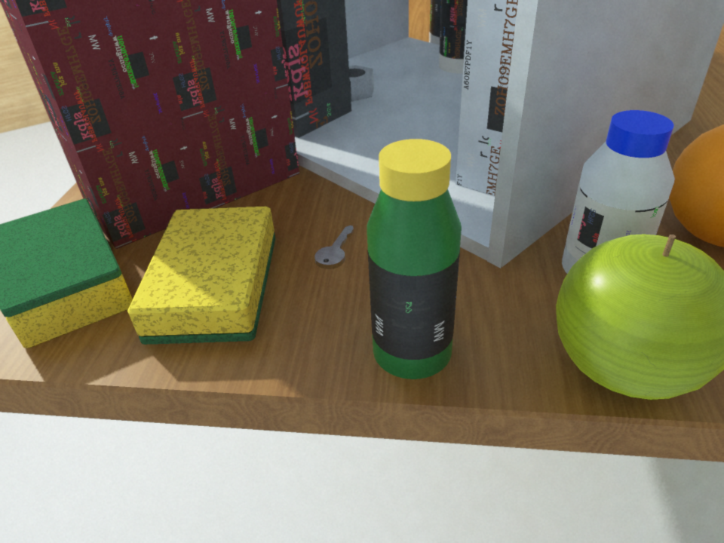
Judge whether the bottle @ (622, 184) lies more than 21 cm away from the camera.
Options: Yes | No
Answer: Yes
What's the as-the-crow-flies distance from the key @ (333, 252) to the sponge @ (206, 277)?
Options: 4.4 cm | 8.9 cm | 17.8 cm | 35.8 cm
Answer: 8.9 cm
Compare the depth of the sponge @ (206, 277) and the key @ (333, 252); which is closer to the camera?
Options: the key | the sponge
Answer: the sponge
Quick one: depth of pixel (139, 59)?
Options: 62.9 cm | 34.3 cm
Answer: 34.3 cm
